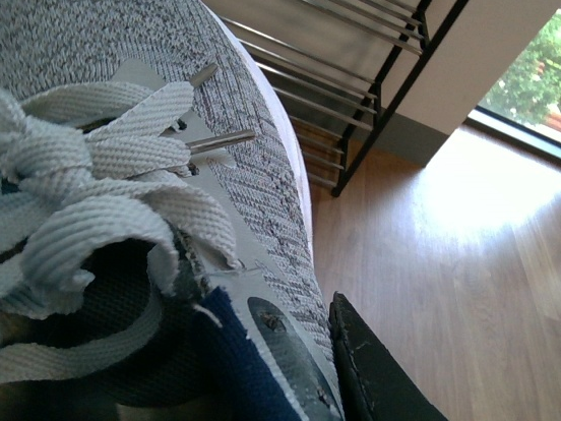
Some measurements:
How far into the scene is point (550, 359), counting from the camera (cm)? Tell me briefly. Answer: In camera coordinates, point (550, 359) has a depth of 80.7 cm.
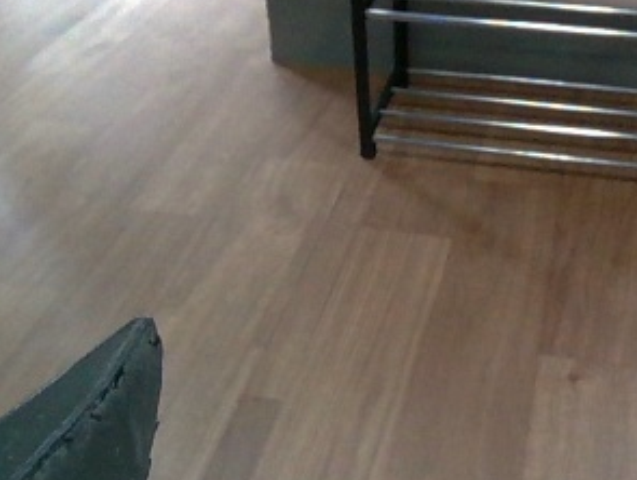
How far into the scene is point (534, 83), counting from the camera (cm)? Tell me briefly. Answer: In camera coordinates, point (534, 83) has a depth of 121.7 cm.
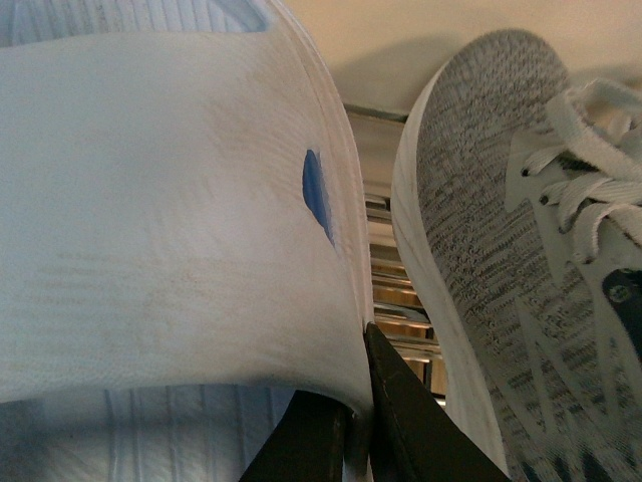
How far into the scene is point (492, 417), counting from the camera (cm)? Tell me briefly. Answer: In camera coordinates, point (492, 417) has a depth of 15.3 cm.
